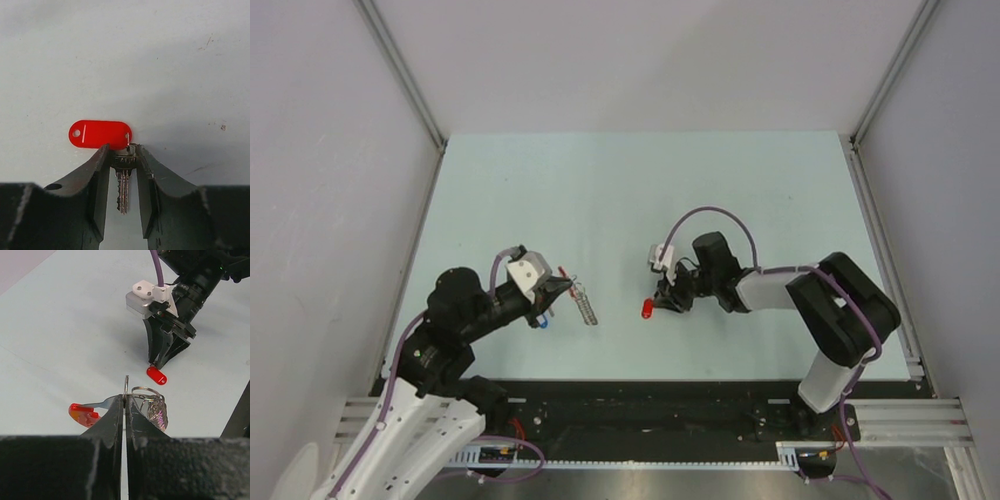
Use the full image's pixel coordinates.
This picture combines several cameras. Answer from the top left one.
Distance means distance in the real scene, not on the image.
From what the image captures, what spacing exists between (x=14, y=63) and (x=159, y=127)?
0.133 meters

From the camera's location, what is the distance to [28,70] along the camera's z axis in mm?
170

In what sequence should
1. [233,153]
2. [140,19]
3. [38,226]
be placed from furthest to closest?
[140,19], [233,153], [38,226]

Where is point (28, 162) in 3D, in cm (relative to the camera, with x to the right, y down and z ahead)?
(-7.7, 3.0, 16.0)

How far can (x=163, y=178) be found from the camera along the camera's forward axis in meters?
0.087

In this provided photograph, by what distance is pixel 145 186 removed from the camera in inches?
3.66

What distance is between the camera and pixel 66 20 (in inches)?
6.85

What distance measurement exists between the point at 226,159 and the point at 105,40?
0.133 m

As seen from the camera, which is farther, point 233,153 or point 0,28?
point 0,28

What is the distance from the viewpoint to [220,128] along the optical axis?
152 mm

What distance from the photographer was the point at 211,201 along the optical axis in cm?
3.3

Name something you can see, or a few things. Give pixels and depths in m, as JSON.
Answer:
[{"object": "red oval tag", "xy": [100, 134], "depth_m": 0.156}, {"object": "silver key", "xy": [123, 179], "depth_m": 0.151}]

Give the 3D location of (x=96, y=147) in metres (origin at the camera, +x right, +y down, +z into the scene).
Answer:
(-0.022, 0.017, 0.156)

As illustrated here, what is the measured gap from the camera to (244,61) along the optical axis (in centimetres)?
15.8

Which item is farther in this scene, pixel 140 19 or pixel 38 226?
pixel 140 19

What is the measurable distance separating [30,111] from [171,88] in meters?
0.115

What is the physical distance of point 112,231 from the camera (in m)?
0.148

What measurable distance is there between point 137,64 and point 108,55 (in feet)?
0.083
